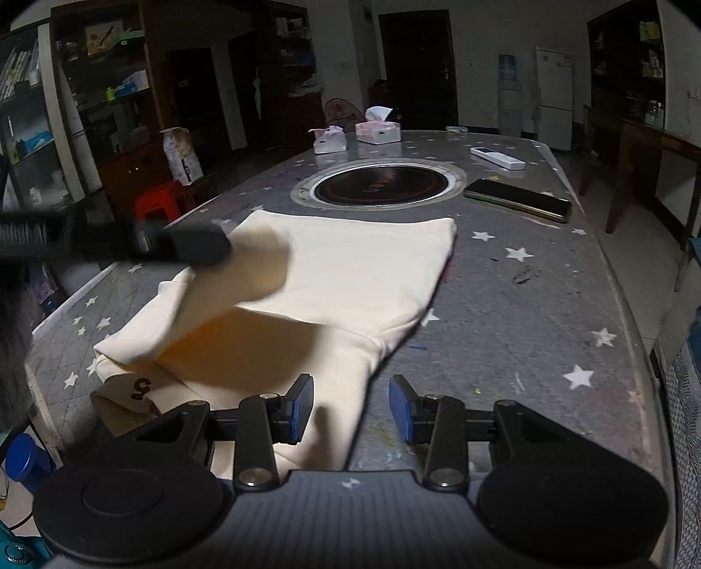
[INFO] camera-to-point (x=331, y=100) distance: 146.3 inches
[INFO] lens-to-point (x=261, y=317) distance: 10.1 inches
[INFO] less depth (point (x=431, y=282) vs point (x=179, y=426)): point (x=179, y=426)
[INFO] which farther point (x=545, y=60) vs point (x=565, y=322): point (x=545, y=60)
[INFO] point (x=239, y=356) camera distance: 8.9 inches
